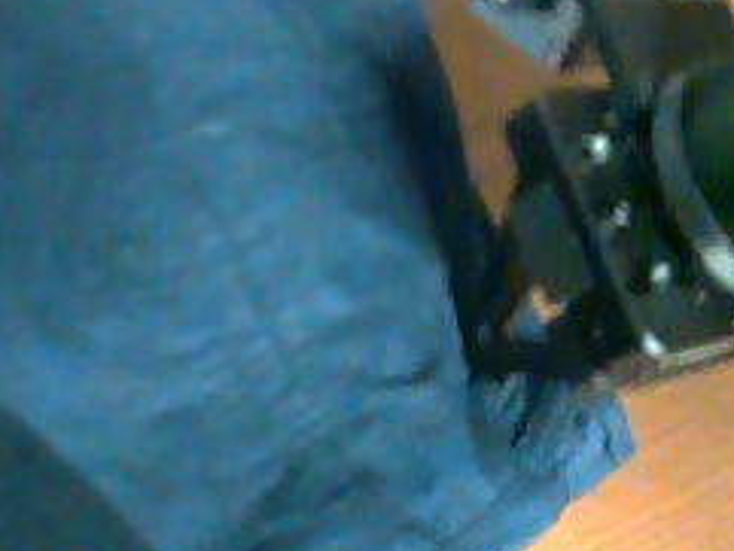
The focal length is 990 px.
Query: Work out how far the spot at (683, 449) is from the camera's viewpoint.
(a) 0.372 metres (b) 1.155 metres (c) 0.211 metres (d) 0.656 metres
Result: (a)
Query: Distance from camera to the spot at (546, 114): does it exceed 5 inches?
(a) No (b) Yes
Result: (b)
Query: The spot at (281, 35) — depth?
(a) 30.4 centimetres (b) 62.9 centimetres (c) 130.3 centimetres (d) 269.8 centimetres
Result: (a)
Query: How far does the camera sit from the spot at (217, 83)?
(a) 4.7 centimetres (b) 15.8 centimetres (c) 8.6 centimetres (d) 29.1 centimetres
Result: (d)
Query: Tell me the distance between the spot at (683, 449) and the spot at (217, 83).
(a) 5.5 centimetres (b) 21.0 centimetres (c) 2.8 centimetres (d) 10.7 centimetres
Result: (b)
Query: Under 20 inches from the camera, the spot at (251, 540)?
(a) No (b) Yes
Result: (b)
